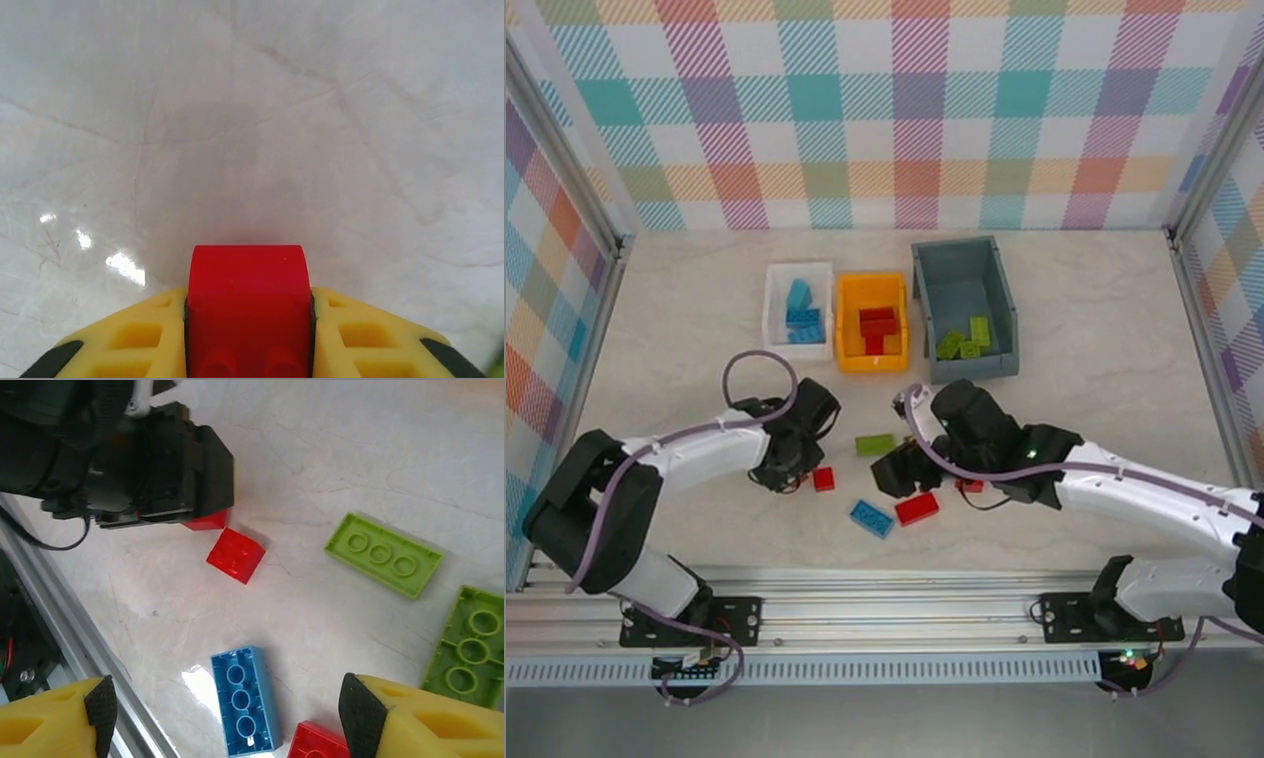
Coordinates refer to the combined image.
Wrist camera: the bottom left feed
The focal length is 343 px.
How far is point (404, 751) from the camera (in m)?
0.062
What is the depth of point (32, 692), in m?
0.326
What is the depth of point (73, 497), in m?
0.169
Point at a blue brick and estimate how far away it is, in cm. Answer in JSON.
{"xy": [246, 699], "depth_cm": 22.4}
